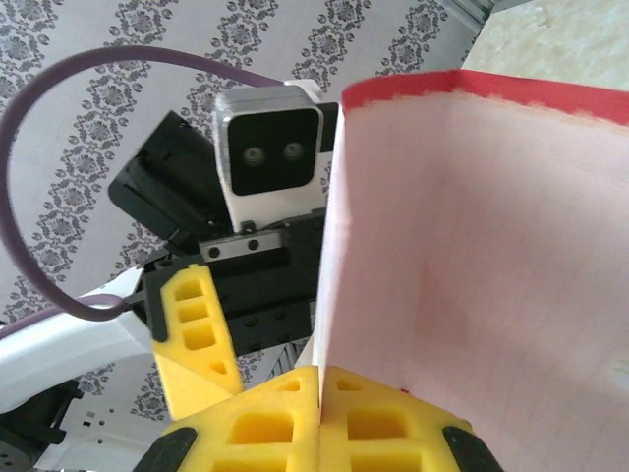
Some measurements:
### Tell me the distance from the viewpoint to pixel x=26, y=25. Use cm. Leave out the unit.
55.0

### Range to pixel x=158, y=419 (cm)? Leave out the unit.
81.4

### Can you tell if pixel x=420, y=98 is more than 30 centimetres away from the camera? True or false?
false

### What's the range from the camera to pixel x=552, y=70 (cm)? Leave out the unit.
44.9

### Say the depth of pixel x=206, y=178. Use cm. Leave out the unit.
24.0

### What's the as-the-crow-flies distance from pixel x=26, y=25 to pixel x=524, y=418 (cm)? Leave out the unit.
74.2

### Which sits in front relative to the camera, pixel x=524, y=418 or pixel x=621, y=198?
pixel x=621, y=198

